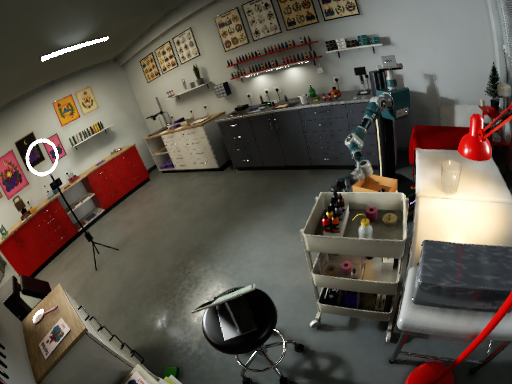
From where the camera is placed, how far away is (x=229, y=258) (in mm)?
2076

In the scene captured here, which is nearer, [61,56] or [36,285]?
[36,285]

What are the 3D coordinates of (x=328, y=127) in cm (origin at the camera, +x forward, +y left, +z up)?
(254.5, -80.7, 71.8)

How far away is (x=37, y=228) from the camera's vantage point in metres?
2.79

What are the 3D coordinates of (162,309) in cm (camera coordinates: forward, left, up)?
(172.7, 77.0, -96.7)

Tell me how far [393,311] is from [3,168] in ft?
17.86

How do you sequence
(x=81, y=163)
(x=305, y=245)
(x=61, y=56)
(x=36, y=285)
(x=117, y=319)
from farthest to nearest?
(x=81, y=163) → (x=61, y=56) → (x=36, y=285) → (x=117, y=319) → (x=305, y=245)

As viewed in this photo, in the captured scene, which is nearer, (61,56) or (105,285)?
(105,285)

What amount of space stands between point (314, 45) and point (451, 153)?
212.8cm

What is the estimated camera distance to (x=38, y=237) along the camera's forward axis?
9.174ft

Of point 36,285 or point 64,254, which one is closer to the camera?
point 36,285

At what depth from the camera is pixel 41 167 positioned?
3221 millimetres

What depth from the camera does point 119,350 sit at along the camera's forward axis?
39.23 inches

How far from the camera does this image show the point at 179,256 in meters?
2.29

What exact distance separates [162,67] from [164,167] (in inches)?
80.07

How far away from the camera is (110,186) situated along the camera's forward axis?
13.064ft

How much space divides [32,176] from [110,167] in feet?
5.34

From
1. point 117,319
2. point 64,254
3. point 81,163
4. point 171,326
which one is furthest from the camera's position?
point 81,163

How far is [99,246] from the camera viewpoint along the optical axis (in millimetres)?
2962

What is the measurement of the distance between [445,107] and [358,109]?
1.21 meters

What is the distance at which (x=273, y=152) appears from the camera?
3125 millimetres

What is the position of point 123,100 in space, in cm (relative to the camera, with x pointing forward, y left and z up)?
(458.9, 296.7, 204.9)

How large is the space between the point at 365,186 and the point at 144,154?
5.03 m
